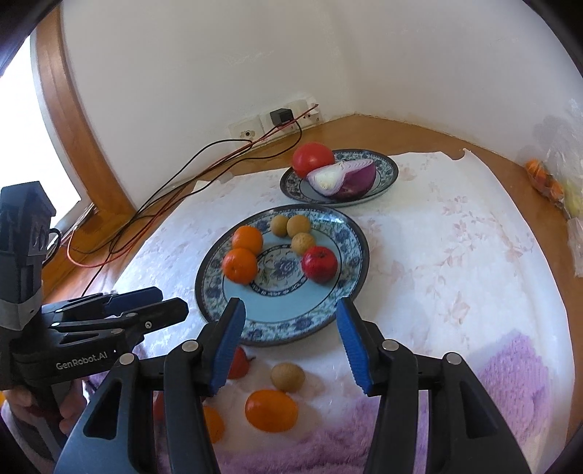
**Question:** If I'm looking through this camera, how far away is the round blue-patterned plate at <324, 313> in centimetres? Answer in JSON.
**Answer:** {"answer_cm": 16.7}

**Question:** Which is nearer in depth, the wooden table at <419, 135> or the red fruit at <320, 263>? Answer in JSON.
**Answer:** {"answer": "red fruit"}

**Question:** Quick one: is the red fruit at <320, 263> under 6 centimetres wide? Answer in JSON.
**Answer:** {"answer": true}

